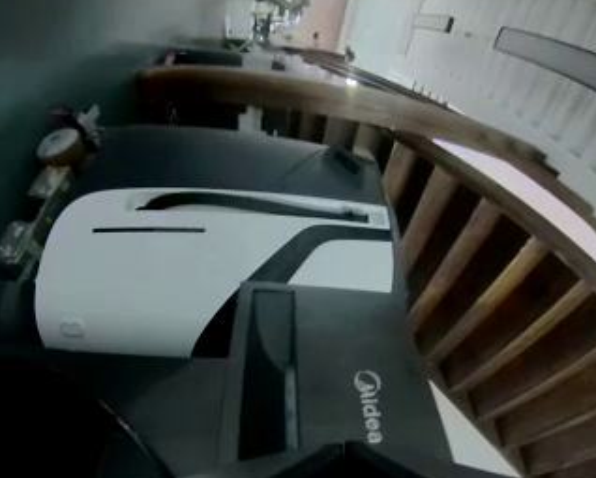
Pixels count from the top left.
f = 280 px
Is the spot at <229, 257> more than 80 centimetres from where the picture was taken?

No

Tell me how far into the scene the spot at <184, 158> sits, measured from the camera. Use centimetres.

73.5 centimetres

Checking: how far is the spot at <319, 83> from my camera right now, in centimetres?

142.7 centimetres

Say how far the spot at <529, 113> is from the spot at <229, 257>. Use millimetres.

2771 millimetres

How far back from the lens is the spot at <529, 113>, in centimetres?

196.5 centimetres

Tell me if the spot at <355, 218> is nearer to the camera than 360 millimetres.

No

